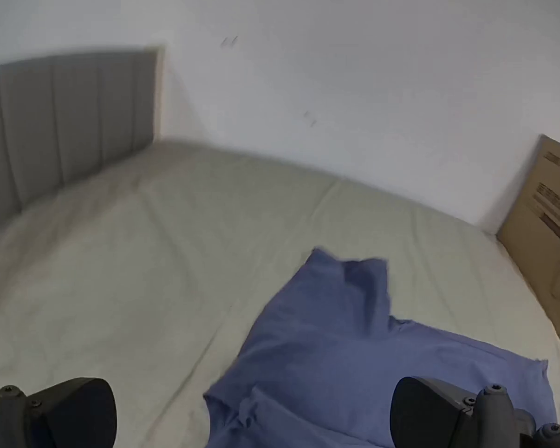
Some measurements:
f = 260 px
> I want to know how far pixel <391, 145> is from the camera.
~87.7 cm
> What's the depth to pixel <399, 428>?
~7.0 cm
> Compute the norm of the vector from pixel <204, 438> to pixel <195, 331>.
~13.8 cm
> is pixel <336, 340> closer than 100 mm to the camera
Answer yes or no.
no
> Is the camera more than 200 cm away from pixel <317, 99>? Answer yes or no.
no
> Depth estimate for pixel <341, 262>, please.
~45.8 cm
